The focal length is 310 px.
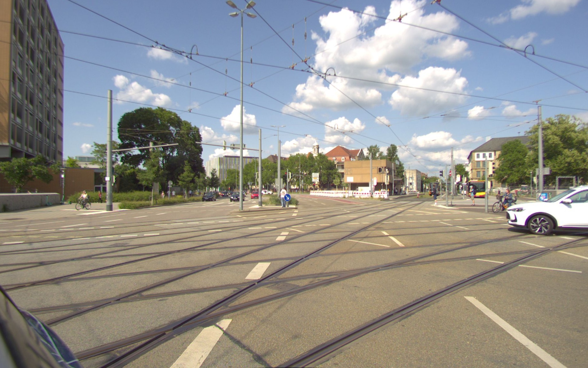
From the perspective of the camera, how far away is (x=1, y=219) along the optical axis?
71.7ft

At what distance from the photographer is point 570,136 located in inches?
3017

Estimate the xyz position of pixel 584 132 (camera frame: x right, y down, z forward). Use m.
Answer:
(76.18, -12.68, 78.91)

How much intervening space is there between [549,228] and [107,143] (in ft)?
103

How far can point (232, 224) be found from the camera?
49.9ft

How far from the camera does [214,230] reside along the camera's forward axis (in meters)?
12.6

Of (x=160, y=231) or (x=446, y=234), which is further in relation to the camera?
(x=160, y=231)

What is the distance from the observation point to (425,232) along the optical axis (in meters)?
11.2

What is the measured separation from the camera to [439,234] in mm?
10757

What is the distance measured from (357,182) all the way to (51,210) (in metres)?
52.7

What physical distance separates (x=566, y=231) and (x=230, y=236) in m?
10.9

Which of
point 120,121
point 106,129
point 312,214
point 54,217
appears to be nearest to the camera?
point 312,214

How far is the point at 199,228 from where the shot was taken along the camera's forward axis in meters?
13.8

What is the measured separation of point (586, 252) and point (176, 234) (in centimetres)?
1212

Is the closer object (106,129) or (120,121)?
(106,129)

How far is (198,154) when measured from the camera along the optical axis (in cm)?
6671

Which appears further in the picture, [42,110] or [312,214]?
[42,110]

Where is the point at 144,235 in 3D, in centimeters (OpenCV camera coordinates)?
(-531, 187, 1118)

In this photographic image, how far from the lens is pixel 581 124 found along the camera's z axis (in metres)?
78.3

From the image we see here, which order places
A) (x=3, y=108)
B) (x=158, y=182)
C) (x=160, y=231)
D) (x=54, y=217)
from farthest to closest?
1. (x=3, y=108)
2. (x=158, y=182)
3. (x=54, y=217)
4. (x=160, y=231)

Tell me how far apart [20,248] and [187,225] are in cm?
671

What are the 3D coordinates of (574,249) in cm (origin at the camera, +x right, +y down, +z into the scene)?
(735, 165, 787)

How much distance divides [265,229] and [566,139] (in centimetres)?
9854
